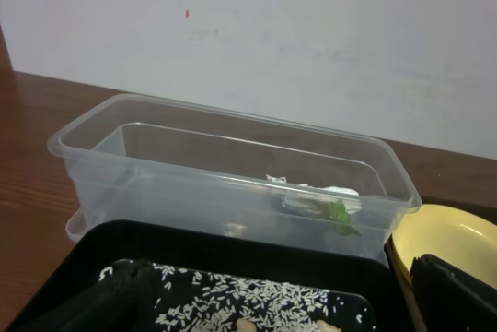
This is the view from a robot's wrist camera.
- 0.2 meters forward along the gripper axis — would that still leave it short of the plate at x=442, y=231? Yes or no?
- yes
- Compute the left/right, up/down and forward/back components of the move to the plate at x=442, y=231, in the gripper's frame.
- right by 20.7 centimeters, down by 17.1 centimeters and forward by 23.8 centimeters
